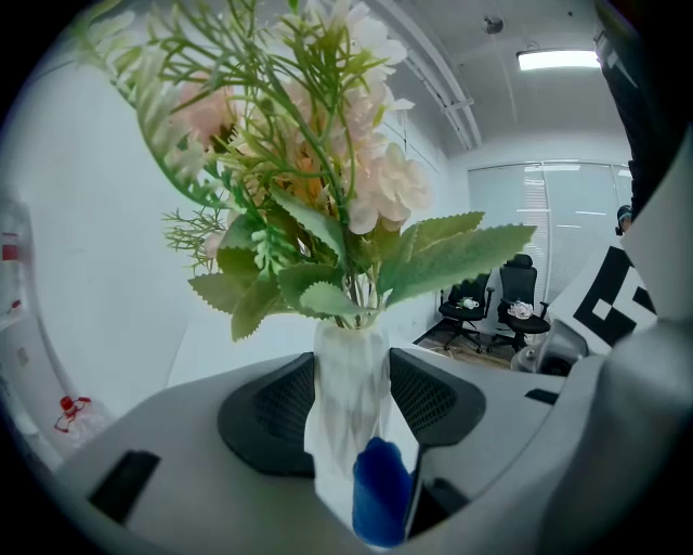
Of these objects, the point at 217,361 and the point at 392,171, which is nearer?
the point at 392,171

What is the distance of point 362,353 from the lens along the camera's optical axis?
0.274ft

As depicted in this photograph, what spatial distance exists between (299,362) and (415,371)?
58mm

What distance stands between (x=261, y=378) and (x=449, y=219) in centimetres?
10.8

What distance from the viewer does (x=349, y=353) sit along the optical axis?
0.084 m

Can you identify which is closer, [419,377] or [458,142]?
[419,377]

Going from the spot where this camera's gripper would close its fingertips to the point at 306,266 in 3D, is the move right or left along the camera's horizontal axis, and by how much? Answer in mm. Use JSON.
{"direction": "left", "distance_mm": 22}

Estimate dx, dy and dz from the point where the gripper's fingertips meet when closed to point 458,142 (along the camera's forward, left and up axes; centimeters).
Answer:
(157.5, -162.0, 198.5)

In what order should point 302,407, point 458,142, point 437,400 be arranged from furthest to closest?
point 458,142 > point 302,407 > point 437,400

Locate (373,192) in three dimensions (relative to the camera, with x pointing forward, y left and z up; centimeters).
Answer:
(6.8, -1.2, 3.8)

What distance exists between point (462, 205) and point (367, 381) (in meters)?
2.548

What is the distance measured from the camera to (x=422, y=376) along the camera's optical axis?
6.3 centimetres

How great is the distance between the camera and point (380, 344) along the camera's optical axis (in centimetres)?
8.7

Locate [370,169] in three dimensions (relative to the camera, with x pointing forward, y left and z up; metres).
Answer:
(0.065, -0.011, 0.048)

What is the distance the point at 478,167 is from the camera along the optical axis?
5.250 ft

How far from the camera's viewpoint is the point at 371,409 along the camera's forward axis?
84 mm

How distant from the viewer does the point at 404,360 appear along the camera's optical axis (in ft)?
0.250

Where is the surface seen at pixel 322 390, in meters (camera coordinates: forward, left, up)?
(0.086, 0.014, -0.069)

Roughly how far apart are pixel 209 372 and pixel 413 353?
48.2cm

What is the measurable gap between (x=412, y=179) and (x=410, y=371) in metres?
0.095

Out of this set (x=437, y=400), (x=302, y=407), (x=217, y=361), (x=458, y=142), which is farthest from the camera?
(x=458, y=142)

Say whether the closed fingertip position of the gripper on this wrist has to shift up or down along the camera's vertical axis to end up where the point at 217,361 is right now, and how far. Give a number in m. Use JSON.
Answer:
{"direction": "down", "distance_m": 0.184}

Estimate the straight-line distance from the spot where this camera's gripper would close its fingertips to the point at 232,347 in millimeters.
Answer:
519

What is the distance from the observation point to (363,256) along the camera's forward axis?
0.081 metres

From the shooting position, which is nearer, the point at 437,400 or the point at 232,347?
the point at 437,400

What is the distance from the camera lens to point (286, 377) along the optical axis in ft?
0.206

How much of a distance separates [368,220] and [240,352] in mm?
540
